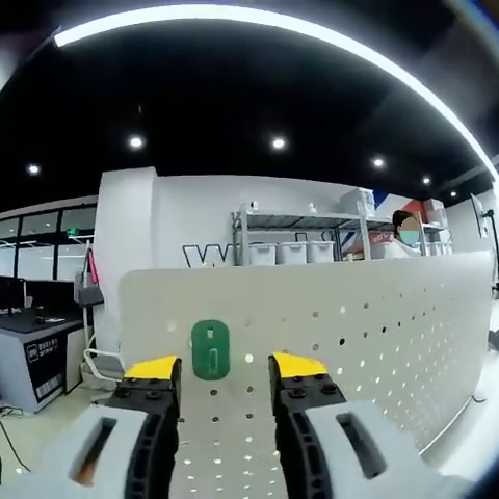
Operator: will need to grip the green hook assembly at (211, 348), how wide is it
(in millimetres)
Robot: 25mm or so.
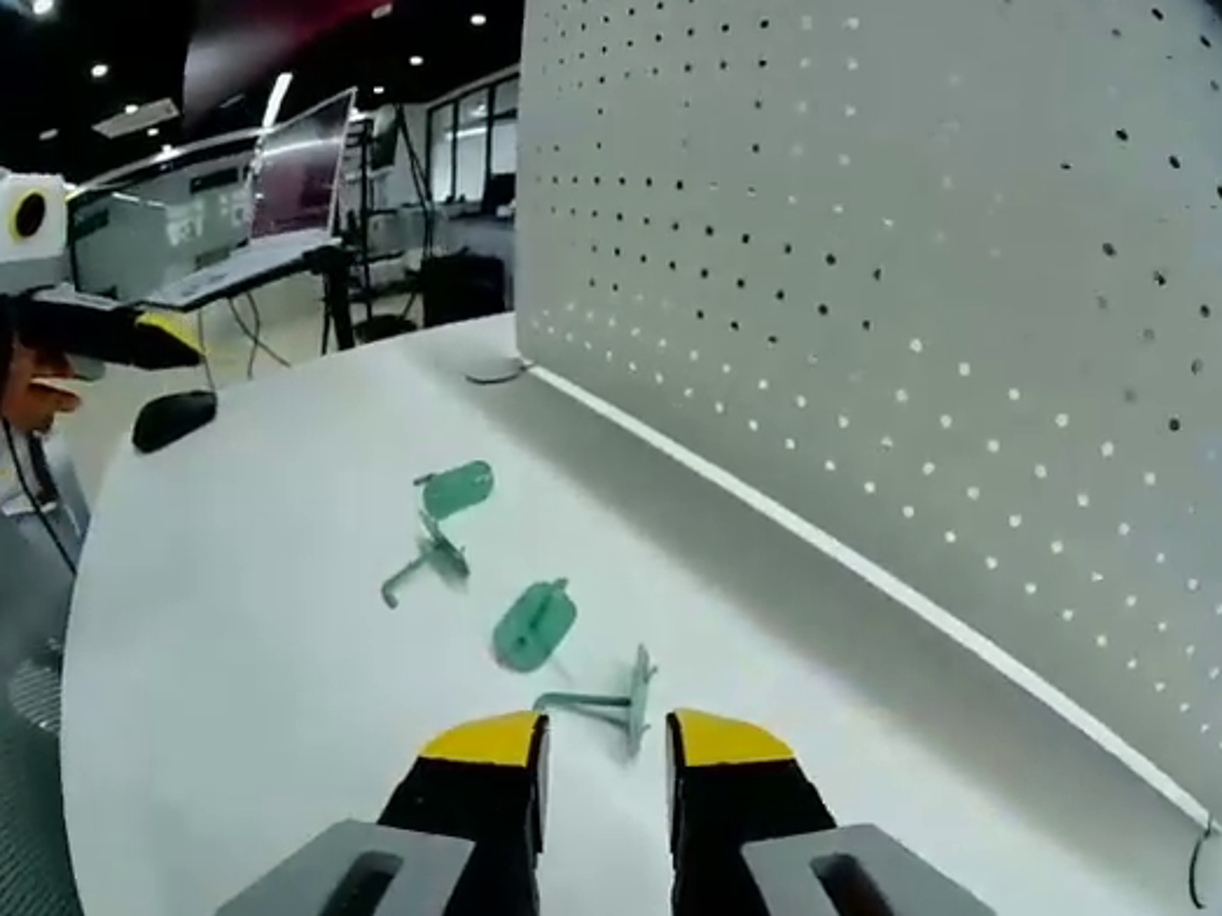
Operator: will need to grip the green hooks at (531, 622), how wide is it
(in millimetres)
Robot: 27mm or so.
